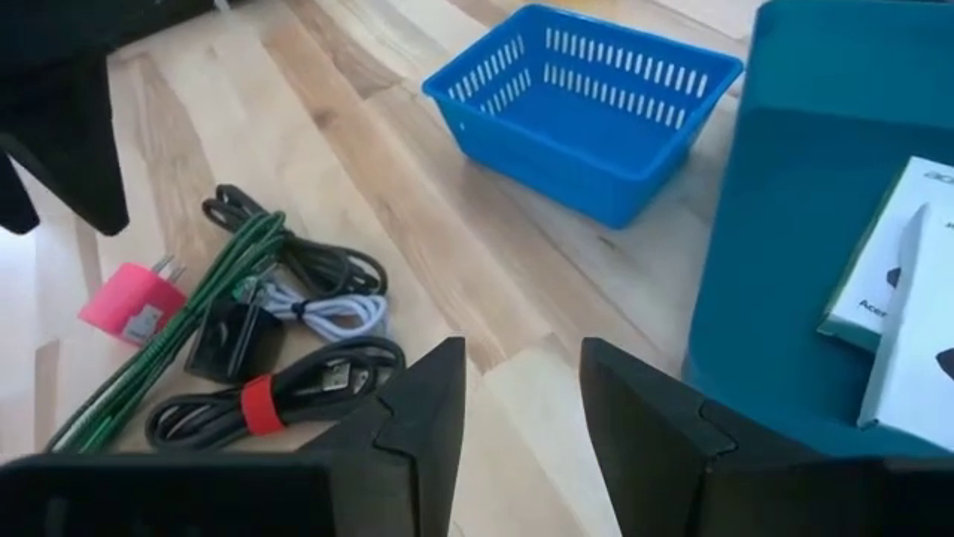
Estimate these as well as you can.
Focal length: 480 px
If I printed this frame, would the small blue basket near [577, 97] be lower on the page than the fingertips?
No.
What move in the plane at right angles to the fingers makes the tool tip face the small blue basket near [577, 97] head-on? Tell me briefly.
Approximately 0.061 m right and 0.052 m up.
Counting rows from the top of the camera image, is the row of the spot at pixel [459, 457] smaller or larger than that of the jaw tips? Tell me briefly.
The row number is larger for the spot at pixel [459, 457].
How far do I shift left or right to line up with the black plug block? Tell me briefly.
Roughly 0.131 m left for the black plug block.
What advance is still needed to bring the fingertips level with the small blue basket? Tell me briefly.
Looks like 0.278 m.
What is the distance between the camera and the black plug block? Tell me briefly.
Approximately 0.242 m.
